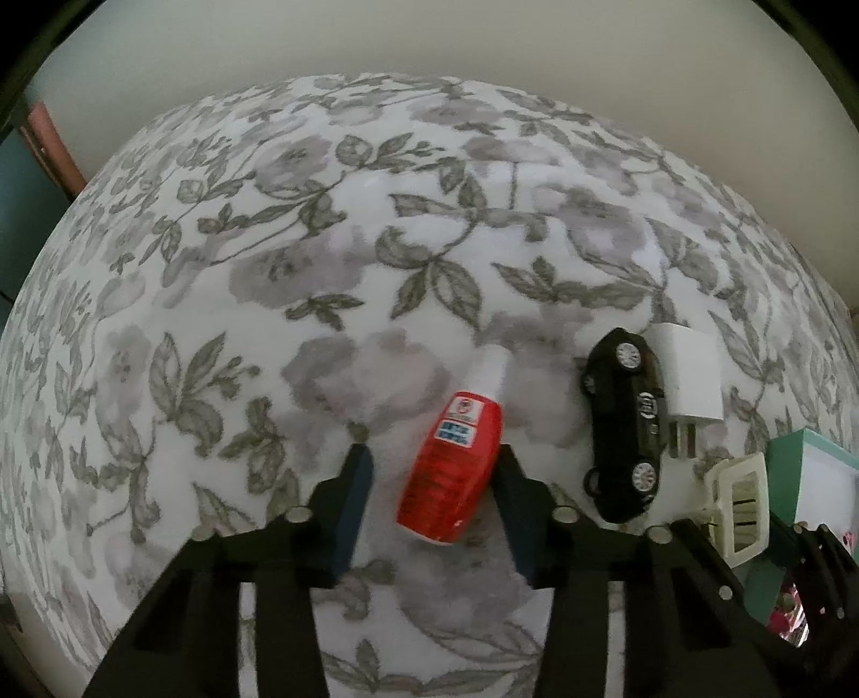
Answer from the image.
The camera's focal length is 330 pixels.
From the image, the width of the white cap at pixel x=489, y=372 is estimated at 1.4 centimetres.
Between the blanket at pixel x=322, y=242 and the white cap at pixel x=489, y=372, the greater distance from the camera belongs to the blanket.
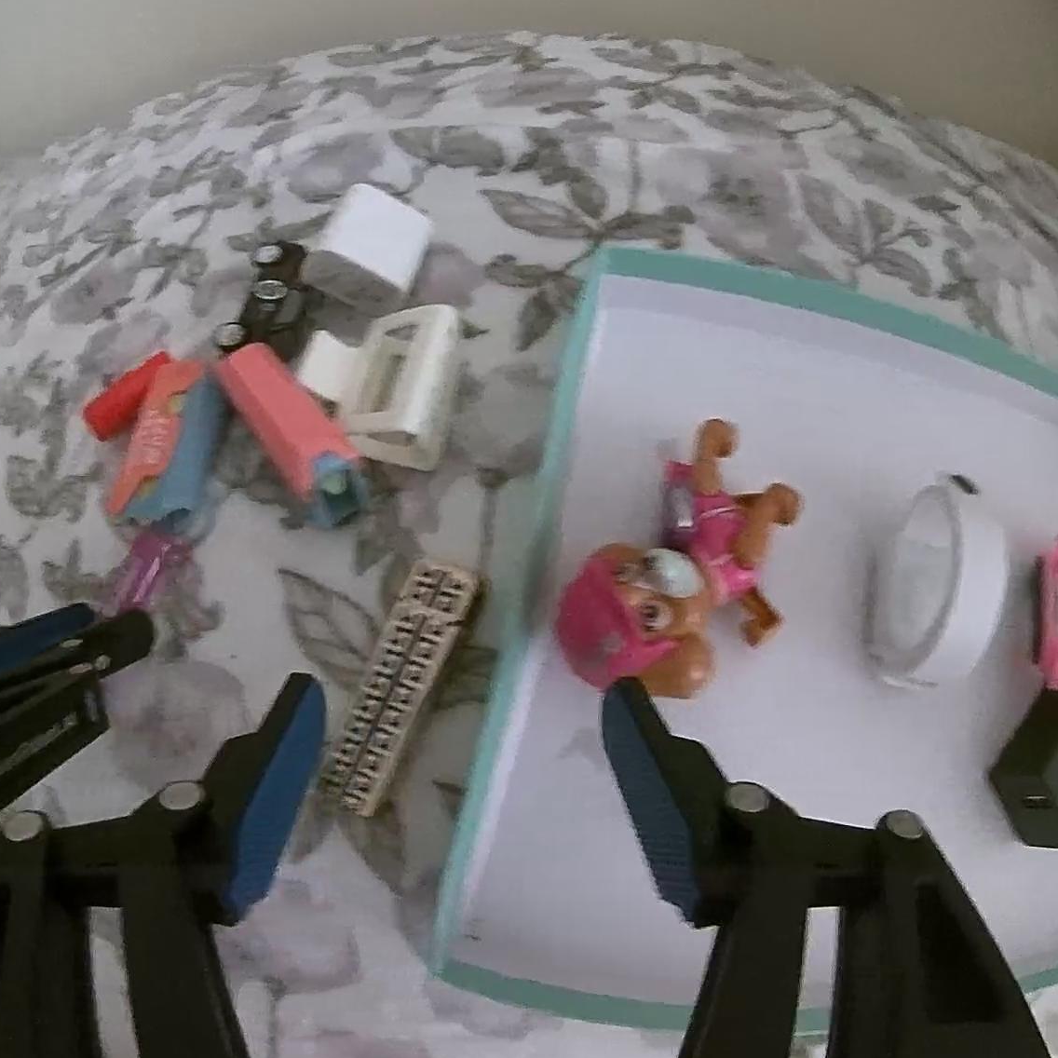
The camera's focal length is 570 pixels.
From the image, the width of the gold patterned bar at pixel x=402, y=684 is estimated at 2.0 centimetres.
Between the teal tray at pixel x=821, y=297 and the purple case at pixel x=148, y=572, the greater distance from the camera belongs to the purple case.
